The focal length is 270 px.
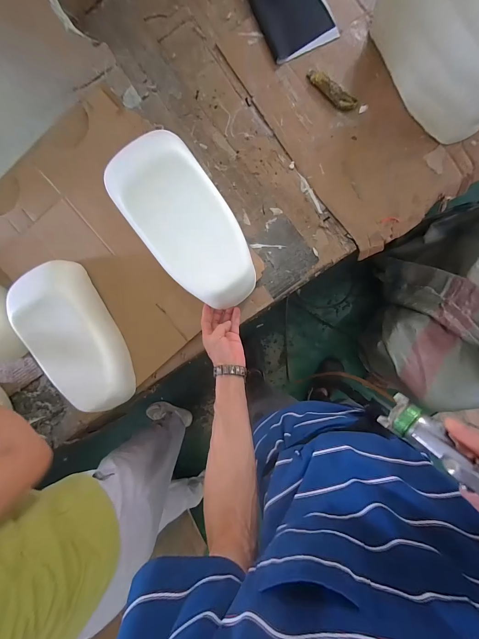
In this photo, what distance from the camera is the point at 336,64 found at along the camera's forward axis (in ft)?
2.266

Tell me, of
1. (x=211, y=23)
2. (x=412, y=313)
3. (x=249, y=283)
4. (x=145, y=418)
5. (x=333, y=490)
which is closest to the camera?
(x=333, y=490)

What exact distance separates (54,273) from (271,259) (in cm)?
50.2

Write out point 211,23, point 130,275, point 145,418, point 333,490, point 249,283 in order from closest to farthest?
1. point 333,490
2. point 249,283
3. point 130,275
4. point 211,23
5. point 145,418

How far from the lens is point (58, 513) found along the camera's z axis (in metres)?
0.515

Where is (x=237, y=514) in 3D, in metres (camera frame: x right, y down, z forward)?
(-0.002, 0.275, 0.378)

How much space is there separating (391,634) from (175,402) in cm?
135.6

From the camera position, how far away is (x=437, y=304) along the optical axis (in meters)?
0.975

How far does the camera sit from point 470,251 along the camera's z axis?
1050 millimetres

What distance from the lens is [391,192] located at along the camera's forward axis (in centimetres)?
68.7

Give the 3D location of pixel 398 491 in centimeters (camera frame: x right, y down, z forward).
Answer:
(18.9, 20.6, 32.1)

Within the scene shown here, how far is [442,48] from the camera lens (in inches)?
21.82

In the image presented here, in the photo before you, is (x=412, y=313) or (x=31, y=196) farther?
(x=412, y=313)

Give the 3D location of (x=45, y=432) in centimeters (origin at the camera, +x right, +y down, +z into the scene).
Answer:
(-53.1, 30.9, 73.4)

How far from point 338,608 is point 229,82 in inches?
39.01

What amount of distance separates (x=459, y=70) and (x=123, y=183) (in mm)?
715

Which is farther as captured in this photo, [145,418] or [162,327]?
[145,418]

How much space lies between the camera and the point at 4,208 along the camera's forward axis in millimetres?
675

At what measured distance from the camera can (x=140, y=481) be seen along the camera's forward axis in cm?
68.8

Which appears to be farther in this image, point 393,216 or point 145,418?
point 145,418

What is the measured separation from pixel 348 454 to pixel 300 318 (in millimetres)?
1039

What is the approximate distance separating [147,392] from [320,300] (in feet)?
3.372

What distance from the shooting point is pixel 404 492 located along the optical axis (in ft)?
1.046
